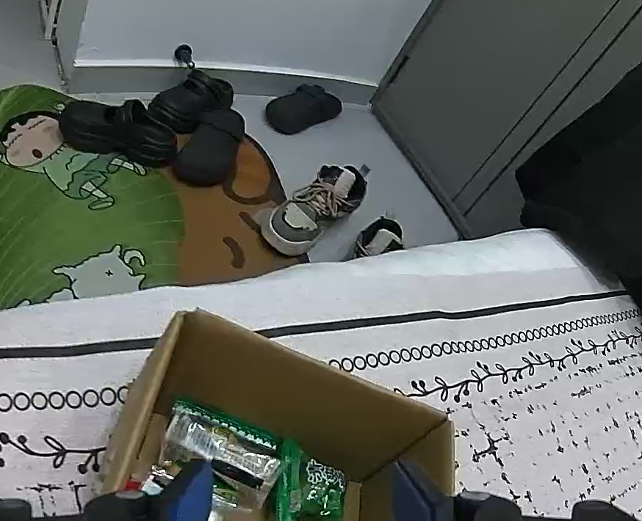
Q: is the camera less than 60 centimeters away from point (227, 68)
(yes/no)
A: No
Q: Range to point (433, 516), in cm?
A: Estimated at 9.9 centimeters.
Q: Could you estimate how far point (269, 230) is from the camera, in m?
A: It's about 1.037 meters away.
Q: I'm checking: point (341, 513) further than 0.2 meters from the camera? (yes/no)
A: Yes
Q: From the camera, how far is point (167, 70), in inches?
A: Its depth is about 46.5 inches.
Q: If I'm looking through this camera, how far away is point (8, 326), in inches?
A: About 11.0 inches.
